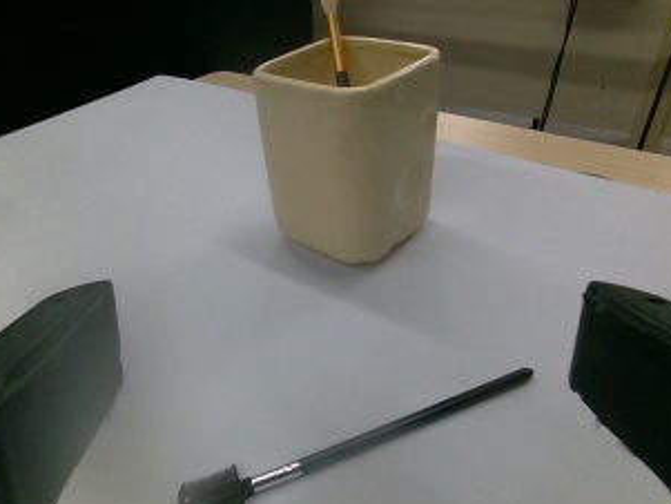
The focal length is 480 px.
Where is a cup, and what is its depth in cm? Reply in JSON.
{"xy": [348, 137], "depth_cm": 23.5}
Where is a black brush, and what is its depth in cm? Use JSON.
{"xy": [212, 496], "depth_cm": 18.8}
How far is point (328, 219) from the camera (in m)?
0.28
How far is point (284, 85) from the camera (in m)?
0.24
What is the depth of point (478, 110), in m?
1.49
